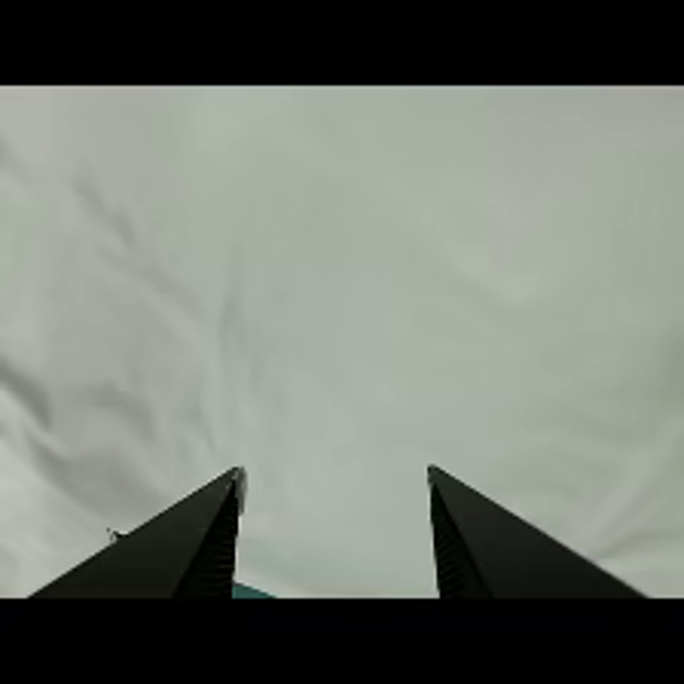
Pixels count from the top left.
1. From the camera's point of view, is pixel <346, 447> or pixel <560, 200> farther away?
pixel <346, 447>
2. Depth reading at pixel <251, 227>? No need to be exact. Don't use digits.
thirty-eight centimetres
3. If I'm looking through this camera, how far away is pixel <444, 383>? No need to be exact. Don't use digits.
thirty-five centimetres
